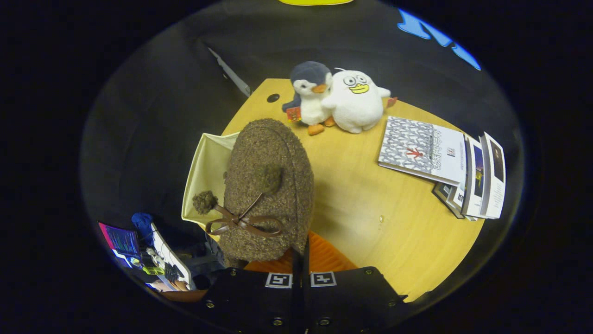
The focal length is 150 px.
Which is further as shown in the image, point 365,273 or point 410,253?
point 410,253

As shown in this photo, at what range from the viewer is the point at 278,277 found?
0.063m

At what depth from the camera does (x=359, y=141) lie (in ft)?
1.357

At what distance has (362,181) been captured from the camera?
0.382m

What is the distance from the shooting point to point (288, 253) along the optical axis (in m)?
0.100

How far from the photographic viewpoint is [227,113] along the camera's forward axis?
2.774ft

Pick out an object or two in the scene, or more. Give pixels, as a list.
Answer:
- fuzzy brown shoe [266, 185]

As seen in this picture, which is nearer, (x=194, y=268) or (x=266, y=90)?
(x=266, y=90)

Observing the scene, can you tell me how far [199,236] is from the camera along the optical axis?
3.286 ft

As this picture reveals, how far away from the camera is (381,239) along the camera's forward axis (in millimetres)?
321

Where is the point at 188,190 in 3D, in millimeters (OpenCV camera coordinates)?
(-302, 54, 323)

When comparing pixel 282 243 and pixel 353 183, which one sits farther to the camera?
pixel 353 183

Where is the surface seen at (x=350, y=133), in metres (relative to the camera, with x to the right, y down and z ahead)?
(0.148, -0.136, 0.428)

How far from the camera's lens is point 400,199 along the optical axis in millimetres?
338

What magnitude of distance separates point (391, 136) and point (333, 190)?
0.234 meters

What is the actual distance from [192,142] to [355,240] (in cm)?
97.9

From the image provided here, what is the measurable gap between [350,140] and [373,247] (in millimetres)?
351

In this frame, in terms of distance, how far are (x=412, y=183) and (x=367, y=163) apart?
0.147m
